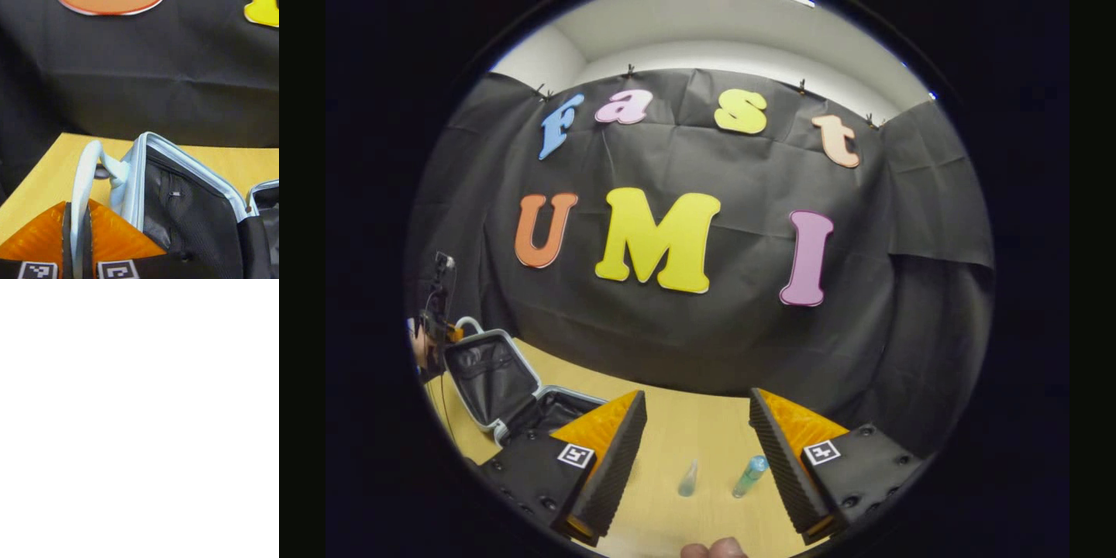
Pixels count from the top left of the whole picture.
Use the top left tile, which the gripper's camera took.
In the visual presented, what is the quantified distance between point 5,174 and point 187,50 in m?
0.63

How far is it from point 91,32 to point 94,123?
242 mm

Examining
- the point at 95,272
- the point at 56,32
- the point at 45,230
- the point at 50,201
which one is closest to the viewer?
the point at 95,272

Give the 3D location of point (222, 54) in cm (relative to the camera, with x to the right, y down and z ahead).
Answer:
(18.8, -19.1, 41.5)

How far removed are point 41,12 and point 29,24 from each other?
0.04 m

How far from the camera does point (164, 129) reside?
521mm

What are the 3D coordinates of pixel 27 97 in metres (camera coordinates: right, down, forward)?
(-0.278, -0.116, 0.491)

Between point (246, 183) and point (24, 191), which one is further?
point (246, 183)

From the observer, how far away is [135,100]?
0.48m

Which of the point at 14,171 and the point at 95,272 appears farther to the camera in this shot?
the point at 14,171

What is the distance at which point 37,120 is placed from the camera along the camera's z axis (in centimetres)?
53.0

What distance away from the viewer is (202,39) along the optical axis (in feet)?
1.31

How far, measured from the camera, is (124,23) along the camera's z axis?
1.272ft

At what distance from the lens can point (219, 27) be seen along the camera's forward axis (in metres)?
0.38

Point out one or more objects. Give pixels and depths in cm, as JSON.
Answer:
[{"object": "wooden table", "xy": [25, 196], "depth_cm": 30.9}]

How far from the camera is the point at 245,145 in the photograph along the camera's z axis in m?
0.54

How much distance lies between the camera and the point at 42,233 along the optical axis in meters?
0.09

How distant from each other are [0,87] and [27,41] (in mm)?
160
